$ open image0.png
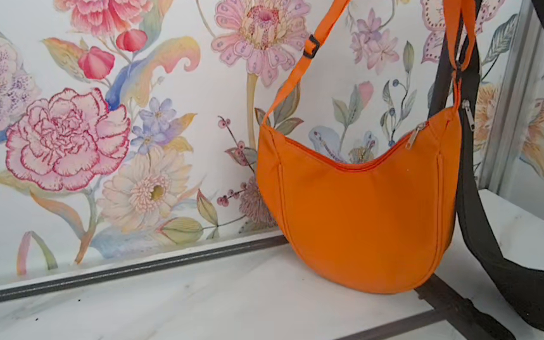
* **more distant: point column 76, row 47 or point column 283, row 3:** point column 283, row 3
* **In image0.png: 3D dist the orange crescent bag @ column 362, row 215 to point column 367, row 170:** 6.3cm
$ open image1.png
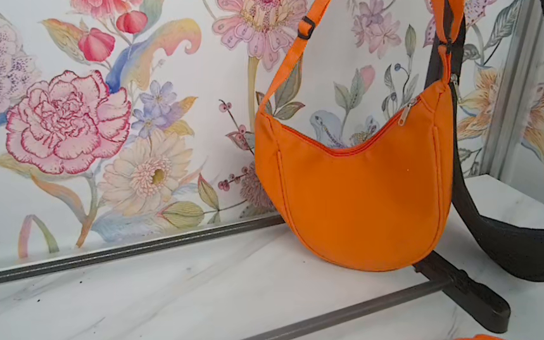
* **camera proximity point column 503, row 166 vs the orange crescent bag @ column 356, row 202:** the orange crescent bag @ column 356, row 202
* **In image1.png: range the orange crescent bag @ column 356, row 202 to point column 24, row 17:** 44.8cm
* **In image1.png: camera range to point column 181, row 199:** 63.5cm
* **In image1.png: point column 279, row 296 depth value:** 51.0cm
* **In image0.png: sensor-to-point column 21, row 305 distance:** 48.1cm
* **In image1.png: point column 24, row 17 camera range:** 45.8cm
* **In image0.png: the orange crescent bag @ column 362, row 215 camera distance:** 55.1cm
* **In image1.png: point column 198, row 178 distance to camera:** 63.5cm
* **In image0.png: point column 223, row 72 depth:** 59.0cm
